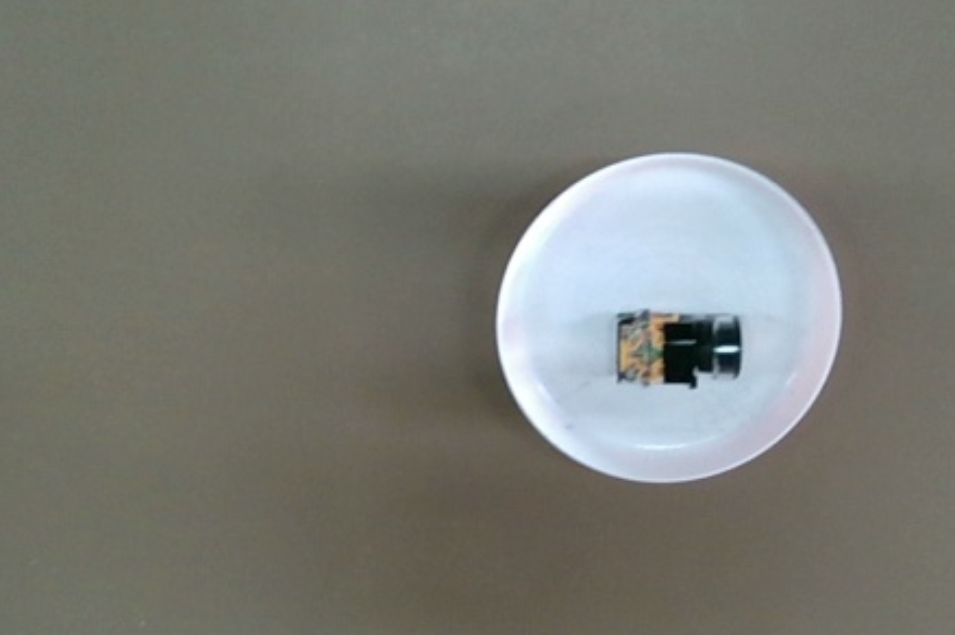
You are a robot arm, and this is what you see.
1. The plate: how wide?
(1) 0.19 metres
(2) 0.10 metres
1
